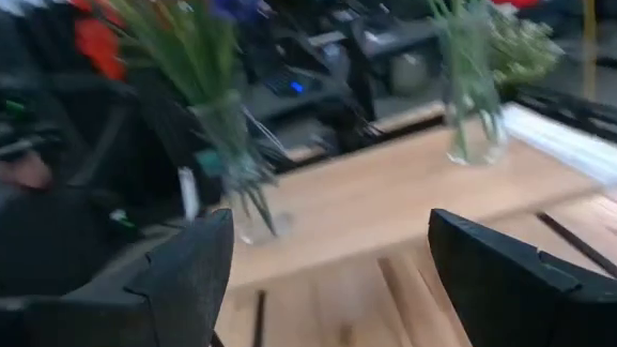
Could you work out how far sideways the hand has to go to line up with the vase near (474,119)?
About 15.7 centimeters right.
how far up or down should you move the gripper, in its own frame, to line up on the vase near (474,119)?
You'd move 2.4 centimeters down.
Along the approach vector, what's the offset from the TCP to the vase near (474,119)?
23.8 centimeters.
